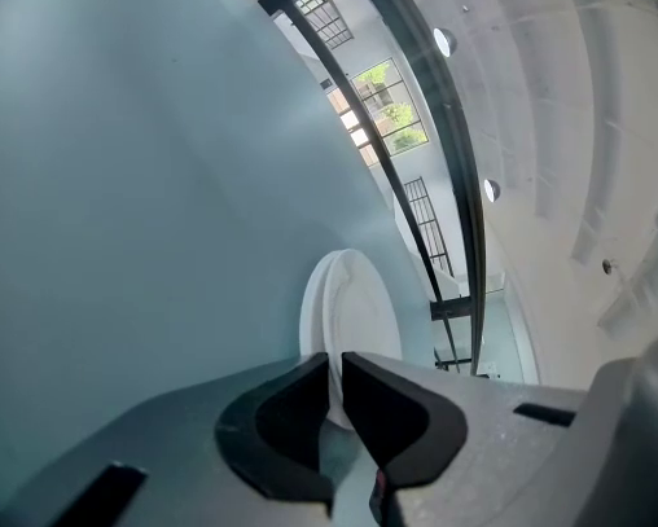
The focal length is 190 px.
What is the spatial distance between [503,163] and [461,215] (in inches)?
226.11

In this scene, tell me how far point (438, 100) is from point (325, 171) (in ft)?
1.330

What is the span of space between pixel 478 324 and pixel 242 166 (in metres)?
1.479

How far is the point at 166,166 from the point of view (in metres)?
0.072

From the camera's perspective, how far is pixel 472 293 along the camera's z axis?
0.866 meters

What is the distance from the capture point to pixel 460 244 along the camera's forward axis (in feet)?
15.236

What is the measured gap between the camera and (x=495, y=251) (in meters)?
3.875

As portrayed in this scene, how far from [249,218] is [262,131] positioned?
8.3 cm

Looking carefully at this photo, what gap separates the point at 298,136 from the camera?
0.592ft

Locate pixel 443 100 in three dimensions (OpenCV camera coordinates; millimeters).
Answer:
(268, -383, 338)

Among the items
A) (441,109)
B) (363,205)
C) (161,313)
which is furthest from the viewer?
(441,109)

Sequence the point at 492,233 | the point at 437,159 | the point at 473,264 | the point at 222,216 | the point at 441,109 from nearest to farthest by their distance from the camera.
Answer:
1. the point at 222,216
2. the point at 441,109
3. the point at 473,264
4. the point at 492,233
5. the point at 437,159

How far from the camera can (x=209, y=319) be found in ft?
0.258

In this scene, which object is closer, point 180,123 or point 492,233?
point 180,123

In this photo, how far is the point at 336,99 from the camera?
17.720ft

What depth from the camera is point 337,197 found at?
224 millimetres

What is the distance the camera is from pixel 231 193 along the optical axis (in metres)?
0.103

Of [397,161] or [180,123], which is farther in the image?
[397,161]

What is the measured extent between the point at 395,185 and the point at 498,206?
5.905 meters

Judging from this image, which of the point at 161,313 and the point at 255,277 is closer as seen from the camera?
the point at 161,313

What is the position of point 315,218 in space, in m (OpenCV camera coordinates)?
(-0.012, -0.041, 0.172)

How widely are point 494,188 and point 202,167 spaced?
4.994 m

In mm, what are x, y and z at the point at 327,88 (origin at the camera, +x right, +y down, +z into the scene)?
(-86, -5774, 5169)
